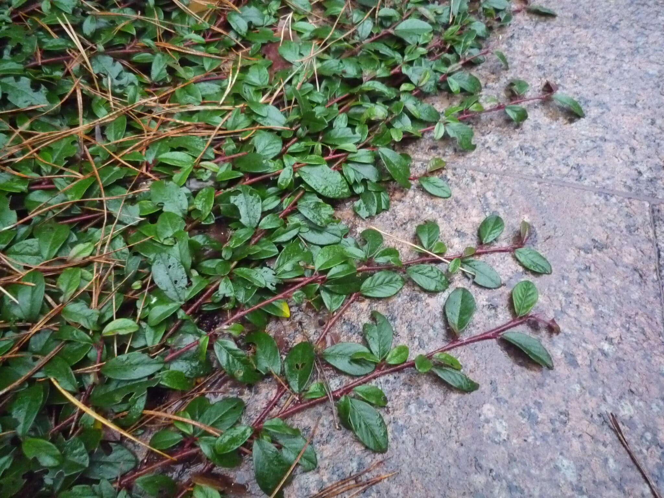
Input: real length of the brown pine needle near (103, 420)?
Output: 6 cm
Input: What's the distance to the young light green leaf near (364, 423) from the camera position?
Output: 20 cm
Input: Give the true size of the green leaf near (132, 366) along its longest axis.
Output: 3 cm
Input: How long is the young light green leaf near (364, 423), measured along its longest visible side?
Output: 3 cm
